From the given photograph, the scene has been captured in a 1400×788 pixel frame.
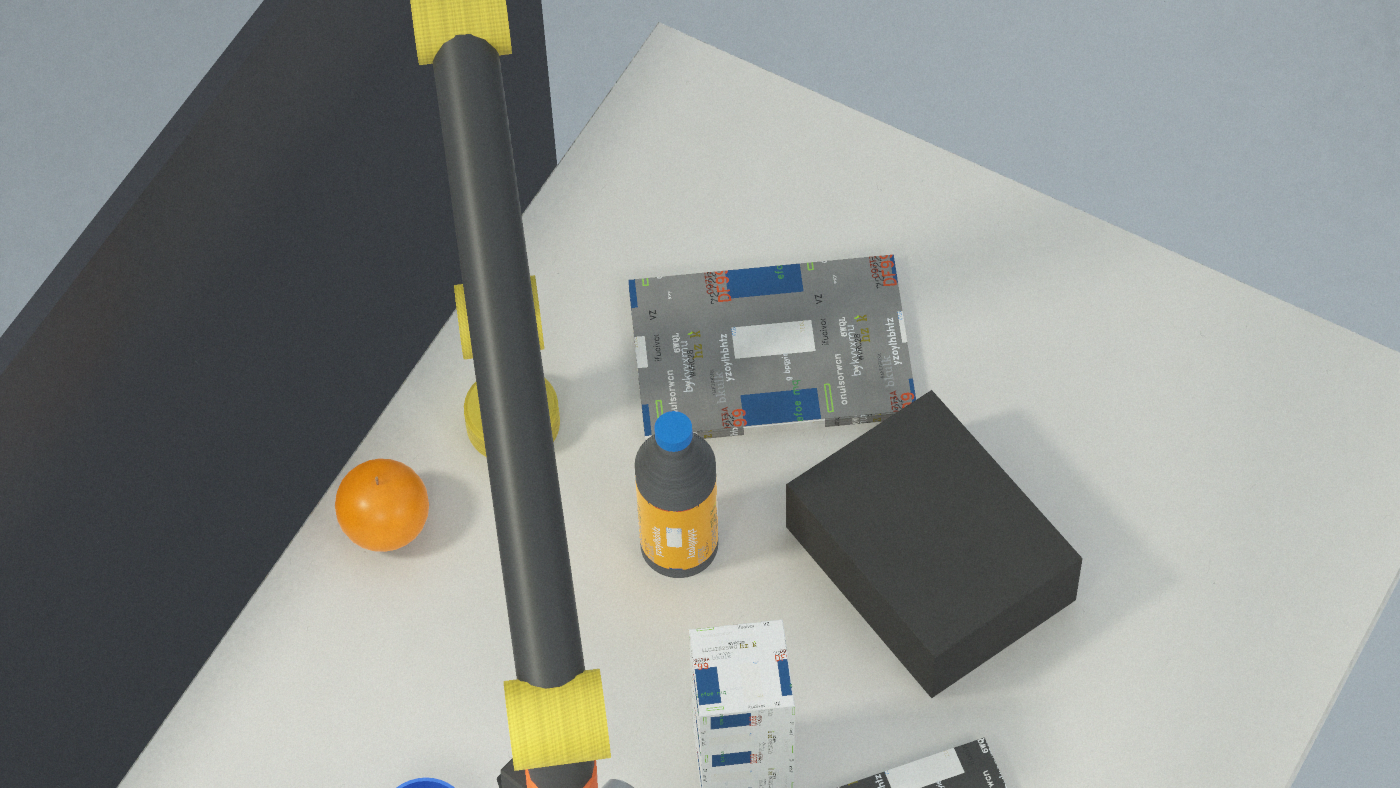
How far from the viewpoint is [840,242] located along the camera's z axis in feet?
10.110

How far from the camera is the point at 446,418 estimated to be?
117.97 inches

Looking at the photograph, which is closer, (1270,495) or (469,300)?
(469,300)

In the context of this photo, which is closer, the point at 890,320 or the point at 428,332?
the point at 890,320

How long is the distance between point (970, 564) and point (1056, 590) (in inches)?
3.06

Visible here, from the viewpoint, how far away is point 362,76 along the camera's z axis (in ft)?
9.867

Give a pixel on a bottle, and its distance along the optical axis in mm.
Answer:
(677, 498), 2795 mm

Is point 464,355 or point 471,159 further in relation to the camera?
point 464,355

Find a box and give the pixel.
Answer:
[742, 706]

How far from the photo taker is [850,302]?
9.954ft

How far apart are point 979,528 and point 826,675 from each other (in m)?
0.175

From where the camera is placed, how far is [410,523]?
2.887 metres

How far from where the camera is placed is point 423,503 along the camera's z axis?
2.897 m

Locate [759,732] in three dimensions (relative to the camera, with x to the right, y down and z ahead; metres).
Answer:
(0.046, 0.261, 2.673)

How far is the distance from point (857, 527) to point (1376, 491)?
455mm

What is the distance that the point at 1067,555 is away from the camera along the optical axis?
2.831 m

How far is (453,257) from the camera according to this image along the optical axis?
3.394 m

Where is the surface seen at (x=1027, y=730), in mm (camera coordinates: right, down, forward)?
(267, 275, 2834)

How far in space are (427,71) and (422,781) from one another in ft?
2.369
